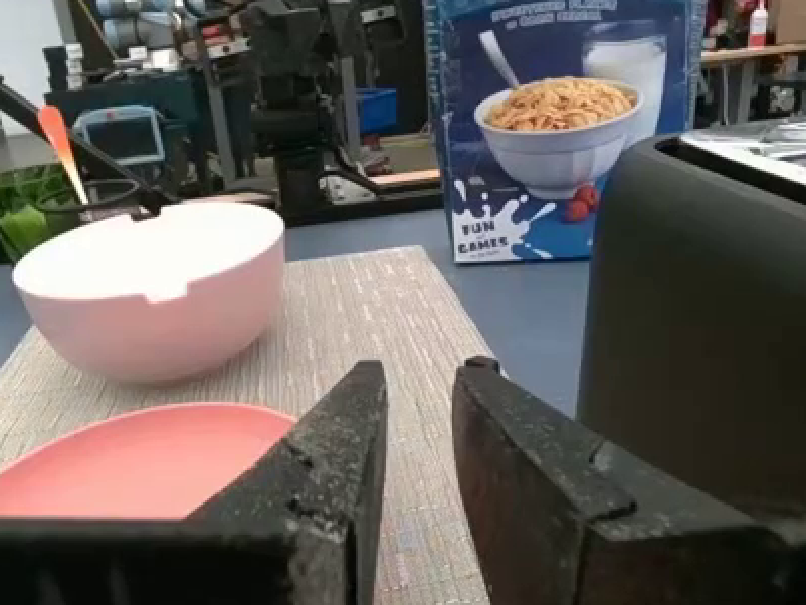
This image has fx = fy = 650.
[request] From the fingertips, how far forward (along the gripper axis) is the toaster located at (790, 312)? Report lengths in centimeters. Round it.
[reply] ~3 cm.
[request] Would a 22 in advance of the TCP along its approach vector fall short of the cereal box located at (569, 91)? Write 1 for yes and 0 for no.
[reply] 0
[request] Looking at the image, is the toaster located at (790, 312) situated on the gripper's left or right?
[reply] Right.
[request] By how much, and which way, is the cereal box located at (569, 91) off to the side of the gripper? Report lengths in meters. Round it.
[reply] Right 0.15 m.
